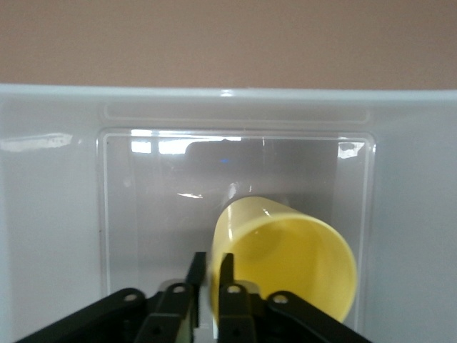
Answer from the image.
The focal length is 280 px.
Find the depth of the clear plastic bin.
22.1 cm
